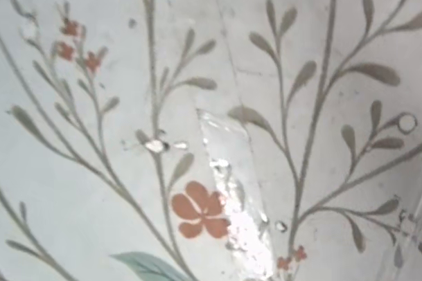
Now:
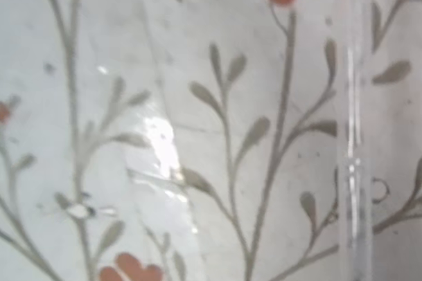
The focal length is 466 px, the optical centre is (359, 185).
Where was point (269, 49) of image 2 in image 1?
[316, 2]
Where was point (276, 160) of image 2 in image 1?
[321, 98]
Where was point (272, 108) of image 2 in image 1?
[318, 53]
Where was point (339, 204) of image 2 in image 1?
[374, 135]
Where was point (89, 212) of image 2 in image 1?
[164, 146]
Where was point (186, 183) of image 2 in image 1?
[246, 119]
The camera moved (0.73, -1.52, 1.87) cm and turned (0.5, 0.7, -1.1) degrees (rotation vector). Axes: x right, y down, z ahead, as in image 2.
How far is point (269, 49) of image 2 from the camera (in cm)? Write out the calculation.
In image 1: (316, 2)
Lens distortion: small, but non-square pixels can throw off triangulation
Depth by eye ≈ 9.7 cm
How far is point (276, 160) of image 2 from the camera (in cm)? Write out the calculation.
In image 1: (321, 98)
Lens distortion: small, but non-square pixels can throw off triangulation
Depth by eye ≈ 10.2 cm
